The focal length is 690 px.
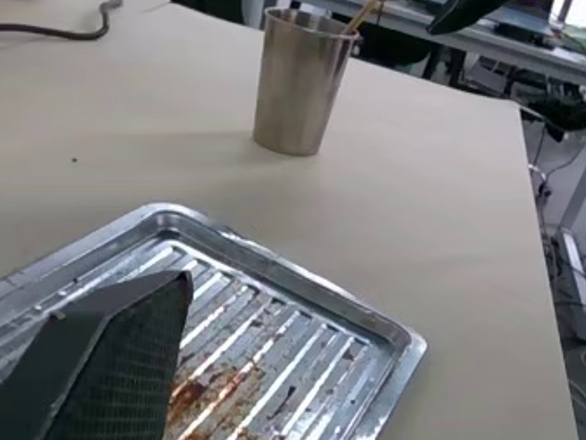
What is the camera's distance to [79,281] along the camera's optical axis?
0.288 m

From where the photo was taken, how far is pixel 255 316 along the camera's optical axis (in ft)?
0.969

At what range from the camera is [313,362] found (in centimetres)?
27.6

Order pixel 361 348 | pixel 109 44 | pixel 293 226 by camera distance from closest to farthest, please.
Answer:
pixel 361 348 → pixel 293 226 → pixel 109 44

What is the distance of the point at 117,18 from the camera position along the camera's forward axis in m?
0.747

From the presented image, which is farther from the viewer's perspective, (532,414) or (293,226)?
(293,226)

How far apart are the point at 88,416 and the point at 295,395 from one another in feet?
0.641

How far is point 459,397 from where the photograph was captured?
0.268 meters

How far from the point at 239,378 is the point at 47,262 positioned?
0.292 ft

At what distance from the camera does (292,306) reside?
31.0 cm

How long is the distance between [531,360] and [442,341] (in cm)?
4.3

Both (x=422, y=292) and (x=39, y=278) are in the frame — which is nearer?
(x=39, y=278)

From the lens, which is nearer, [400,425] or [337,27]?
[400,425]

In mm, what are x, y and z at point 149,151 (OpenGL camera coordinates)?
(-92, 44, -454)

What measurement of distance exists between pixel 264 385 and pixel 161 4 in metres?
0.705

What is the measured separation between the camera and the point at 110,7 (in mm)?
779

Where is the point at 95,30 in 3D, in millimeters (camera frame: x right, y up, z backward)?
(-187, 179, -680)

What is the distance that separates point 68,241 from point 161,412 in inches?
9.75

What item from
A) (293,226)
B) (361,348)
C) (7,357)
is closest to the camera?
(7,357)

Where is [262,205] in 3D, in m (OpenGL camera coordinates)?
(-0.019, 0.009, -0.414)

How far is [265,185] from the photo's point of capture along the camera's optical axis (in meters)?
0.443

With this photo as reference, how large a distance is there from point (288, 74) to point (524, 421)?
293 millimetres

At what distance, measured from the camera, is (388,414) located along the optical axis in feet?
0.804
